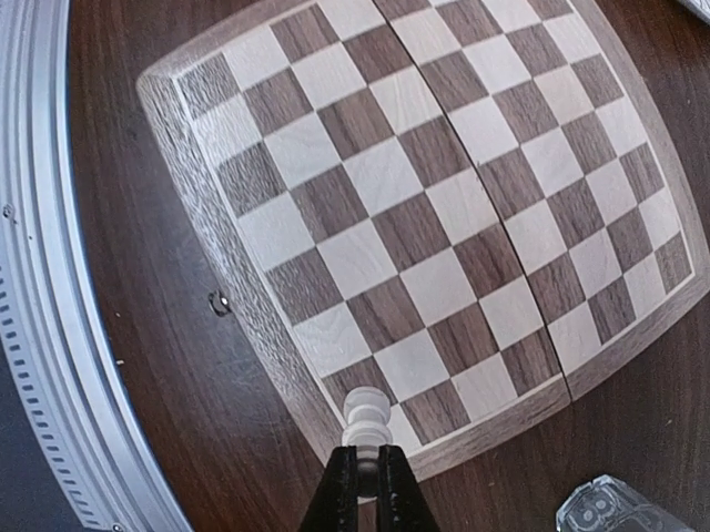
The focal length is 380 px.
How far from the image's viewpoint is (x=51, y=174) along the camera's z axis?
0.674 feet

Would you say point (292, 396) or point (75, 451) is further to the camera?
point (75, 451)

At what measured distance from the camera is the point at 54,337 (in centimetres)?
21.2

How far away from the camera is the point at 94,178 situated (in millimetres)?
206

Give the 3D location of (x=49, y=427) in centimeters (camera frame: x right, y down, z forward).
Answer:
(-25.6, 13.5, 21.5)

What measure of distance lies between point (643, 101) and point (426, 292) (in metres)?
0.187

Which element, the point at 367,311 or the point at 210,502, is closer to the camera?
the point at 367,311

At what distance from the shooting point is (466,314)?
18.3cm

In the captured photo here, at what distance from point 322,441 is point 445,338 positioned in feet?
0.284

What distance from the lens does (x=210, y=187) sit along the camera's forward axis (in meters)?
0.182

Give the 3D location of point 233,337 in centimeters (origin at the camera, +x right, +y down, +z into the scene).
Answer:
(-7.5, 4.4, 21.1)

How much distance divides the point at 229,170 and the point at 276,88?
49 millimetres

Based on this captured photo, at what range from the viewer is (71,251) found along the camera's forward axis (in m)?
0.209

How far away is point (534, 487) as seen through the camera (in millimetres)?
215

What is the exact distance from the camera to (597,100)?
17.6cm

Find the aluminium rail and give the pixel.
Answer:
(44,334)

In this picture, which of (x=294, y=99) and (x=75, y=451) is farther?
(x=75, y=451)

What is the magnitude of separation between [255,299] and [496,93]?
165mm
